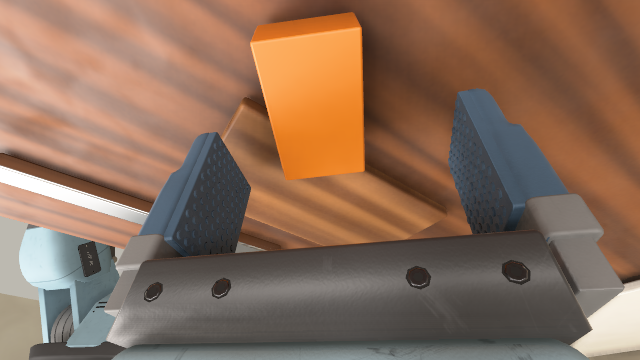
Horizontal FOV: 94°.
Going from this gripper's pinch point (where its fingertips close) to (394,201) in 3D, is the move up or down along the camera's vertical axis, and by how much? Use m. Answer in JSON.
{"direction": "down", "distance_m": 0.027}

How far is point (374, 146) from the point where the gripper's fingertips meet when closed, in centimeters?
3.4

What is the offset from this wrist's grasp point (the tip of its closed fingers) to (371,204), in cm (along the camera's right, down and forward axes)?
(2.4, 2.9, 5.0)

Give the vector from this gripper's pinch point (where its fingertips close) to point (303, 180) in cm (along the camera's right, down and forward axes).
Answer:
(-1.6, 1.4, 3.6)

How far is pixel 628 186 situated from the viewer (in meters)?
0.171

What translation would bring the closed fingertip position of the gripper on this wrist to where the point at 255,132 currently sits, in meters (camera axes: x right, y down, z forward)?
(-0.038, -0.008, 0.012)

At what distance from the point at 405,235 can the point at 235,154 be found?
12.5 centimetres

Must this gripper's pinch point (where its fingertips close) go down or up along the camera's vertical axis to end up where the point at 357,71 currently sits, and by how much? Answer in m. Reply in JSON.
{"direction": "up", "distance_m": 0.023}

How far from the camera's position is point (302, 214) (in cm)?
19.1

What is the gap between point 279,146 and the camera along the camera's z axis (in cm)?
12.2

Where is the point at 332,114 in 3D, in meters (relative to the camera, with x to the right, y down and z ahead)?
(0.005, -0.025, 0.113)

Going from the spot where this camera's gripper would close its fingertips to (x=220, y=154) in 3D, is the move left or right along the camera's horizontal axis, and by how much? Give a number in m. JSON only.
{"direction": "left", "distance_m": 0.049}

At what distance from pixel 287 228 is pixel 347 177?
0.214ft

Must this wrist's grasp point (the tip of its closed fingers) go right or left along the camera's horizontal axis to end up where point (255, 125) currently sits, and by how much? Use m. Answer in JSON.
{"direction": "left", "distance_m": 0.037}

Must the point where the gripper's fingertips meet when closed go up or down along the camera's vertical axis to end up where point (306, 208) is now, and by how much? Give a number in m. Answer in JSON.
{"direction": "down", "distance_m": 0.032}

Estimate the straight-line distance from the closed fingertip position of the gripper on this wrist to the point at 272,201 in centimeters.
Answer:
6.9

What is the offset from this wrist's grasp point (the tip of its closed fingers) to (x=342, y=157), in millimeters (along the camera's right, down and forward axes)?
(2, 5, -4)

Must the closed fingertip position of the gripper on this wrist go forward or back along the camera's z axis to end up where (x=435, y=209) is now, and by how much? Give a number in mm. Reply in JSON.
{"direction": "forward", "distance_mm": 52}

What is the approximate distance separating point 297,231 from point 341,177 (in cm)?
6.3

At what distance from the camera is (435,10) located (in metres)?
0.107
